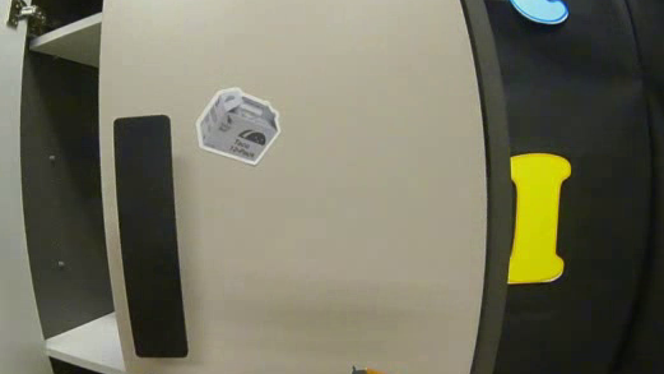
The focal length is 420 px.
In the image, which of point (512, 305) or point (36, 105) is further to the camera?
point (512, 305)

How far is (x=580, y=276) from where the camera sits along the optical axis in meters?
0.784

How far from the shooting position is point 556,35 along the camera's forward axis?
79.0 centimetres

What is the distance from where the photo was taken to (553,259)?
80.5 centimetres

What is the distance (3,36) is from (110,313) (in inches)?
18.39

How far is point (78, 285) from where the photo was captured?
455 millimetres

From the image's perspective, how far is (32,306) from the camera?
36.7 centimetres

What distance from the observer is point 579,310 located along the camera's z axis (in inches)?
30.74

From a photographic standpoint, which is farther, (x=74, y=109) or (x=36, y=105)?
(x=74, y=109)

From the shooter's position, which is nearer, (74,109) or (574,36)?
(74,109)

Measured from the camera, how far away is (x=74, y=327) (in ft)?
1.439

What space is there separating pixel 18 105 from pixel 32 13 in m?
0.139

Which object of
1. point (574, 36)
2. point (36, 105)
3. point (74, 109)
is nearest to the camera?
point (36, 105)

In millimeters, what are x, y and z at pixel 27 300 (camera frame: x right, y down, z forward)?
(-349, 153, 360)

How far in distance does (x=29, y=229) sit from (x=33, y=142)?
122mm

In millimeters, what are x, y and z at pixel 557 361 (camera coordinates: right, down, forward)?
(569, 454, 789)

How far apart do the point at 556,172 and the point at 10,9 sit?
1.011m

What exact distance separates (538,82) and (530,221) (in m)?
0.342

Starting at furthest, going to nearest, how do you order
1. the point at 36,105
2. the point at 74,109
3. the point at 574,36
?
the point at 574,36 → the point at 74,109 → the point at 36,105

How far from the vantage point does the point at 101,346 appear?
0.402m

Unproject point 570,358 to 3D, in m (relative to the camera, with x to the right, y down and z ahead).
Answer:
(0.600, 0.442, 0.778)

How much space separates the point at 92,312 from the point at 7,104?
346 millimetres

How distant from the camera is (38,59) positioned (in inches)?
15.48
